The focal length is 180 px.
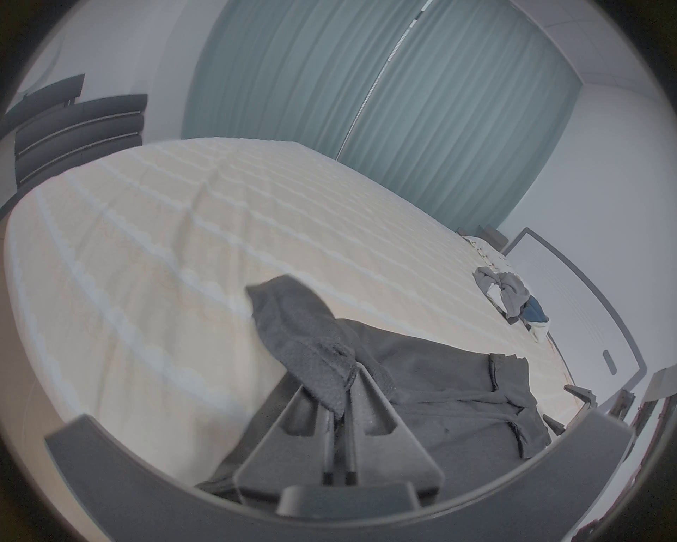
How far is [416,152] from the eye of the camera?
1.229 m

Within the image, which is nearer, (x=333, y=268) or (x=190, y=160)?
(x=333, y=268)

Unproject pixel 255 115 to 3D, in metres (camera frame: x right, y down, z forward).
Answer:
(-0.690, -1.297, 1.147)

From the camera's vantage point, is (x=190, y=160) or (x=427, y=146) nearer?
(x=190, y=160)

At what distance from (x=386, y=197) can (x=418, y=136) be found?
2.680ft

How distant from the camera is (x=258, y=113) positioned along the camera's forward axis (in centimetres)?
113.7

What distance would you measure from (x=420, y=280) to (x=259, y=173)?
442mm

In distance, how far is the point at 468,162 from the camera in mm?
1186

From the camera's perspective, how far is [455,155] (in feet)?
3.863

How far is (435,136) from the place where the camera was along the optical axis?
3.692ft

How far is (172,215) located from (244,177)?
0.210 meters

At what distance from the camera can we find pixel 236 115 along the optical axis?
1134mm

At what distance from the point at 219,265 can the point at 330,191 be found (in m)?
0.424

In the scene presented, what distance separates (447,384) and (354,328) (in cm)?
13.4

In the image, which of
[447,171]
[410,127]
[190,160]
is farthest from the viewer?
[447,171]

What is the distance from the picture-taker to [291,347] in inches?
3.41

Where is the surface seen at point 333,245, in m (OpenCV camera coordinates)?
(-0.008, -0.044, 0.299)

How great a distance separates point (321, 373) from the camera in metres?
0.075

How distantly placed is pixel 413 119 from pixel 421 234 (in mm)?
1141

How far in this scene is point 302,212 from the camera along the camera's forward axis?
333 mm

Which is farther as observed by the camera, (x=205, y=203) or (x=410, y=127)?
(x=410, y=127)

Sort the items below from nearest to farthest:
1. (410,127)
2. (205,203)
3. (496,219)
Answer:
(205,203) < (410,127) < (496,219)

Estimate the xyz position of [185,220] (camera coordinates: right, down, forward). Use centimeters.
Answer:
(-19.4, -6.5, 18.5)
